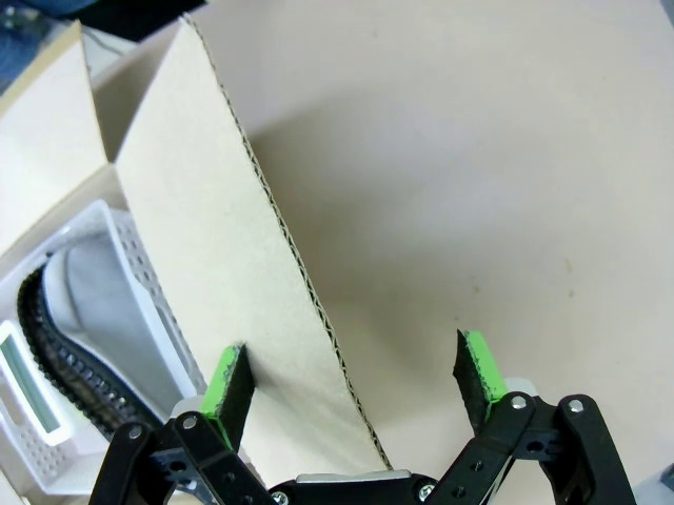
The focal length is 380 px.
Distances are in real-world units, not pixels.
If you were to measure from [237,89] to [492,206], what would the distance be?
21.3 cm

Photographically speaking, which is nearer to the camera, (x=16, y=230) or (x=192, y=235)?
(x=192, y=235)

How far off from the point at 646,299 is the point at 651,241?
4.9 centimetres

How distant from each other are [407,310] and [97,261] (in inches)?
10.18

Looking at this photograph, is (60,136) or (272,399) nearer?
(272,399)

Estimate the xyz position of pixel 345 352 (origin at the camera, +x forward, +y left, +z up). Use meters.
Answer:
(0.286, -0.006, -0.069)

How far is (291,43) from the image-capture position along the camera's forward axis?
0.863ft

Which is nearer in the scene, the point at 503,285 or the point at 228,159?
the point at 228,159

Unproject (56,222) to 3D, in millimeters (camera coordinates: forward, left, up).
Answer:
(206, 188, 27)

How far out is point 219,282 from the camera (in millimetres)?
144

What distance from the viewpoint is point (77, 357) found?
24.9cm

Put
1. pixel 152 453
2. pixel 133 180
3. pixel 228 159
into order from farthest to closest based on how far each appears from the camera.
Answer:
pixel 133 180 → pixel 228 159 → pixel 152 453

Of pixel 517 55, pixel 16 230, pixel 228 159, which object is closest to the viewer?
pixel 228 159

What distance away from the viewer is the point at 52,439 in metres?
0.302

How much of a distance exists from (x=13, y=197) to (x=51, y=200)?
0.158 ft

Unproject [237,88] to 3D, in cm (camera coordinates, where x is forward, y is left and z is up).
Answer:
(27.2, 7.9, 13.6)

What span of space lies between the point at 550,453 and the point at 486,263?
191 millimetres

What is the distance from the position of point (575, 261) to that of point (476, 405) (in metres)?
0.205

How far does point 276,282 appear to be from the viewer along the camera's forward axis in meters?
0.129

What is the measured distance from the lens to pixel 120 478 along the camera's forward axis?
74 mm

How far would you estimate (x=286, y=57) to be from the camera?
265 millimetres

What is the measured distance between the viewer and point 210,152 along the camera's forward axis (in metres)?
0.132

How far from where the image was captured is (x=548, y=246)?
0.256 m
